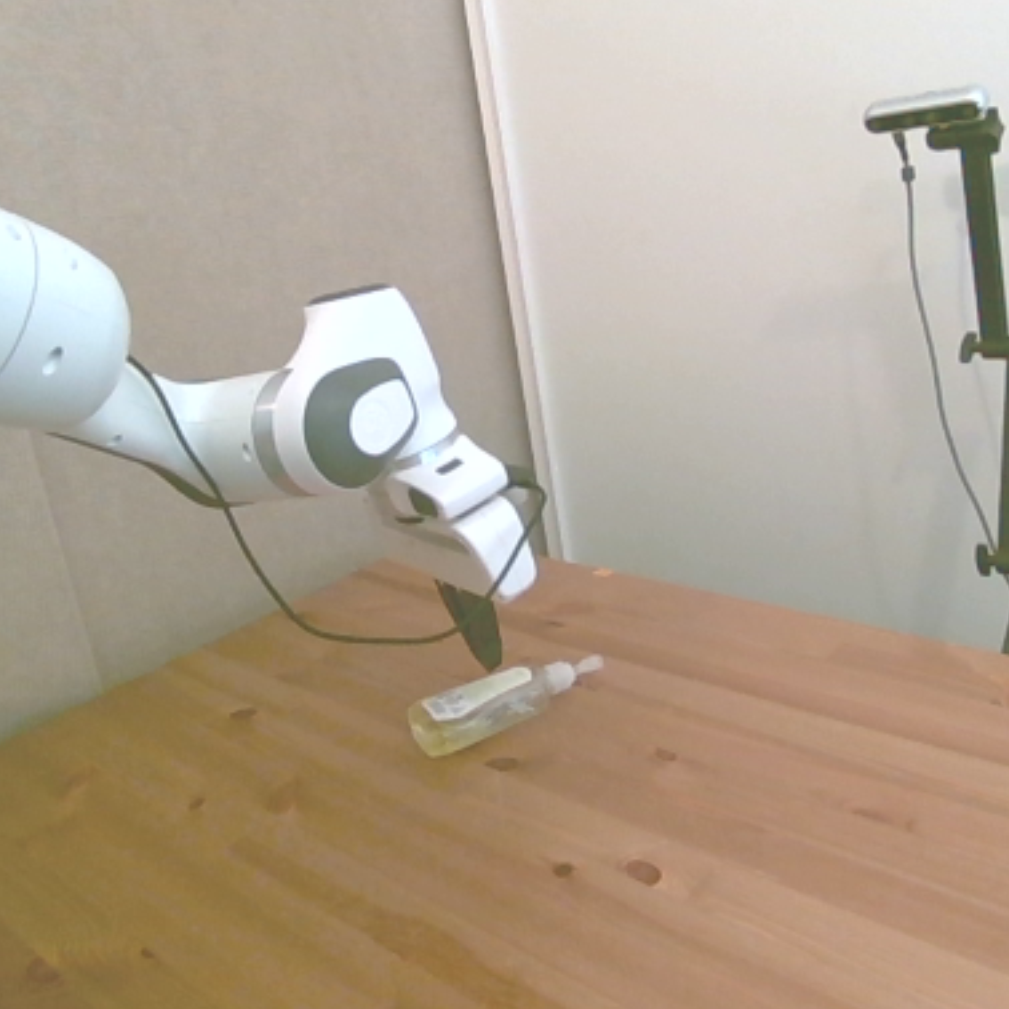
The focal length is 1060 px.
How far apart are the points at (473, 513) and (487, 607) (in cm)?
12.8
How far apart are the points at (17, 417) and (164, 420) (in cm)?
18.1
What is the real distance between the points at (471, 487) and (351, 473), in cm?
10.1
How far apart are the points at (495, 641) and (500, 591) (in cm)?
12.4
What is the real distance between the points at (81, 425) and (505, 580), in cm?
31.4
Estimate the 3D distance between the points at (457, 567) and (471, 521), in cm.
6.6
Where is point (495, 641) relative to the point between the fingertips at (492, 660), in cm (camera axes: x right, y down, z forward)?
0.4, -1.9, -1.3
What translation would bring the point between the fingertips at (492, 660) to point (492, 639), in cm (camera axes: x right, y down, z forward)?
0.2, -2.2, -1.6
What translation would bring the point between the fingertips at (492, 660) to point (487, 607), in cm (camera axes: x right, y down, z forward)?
-0.2, -5.2, -3.0
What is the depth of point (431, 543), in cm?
86.5
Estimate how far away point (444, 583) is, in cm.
90.0
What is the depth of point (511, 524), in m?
0.809
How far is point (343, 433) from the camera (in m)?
0.717
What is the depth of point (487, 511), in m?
0.805
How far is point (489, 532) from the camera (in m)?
0.798
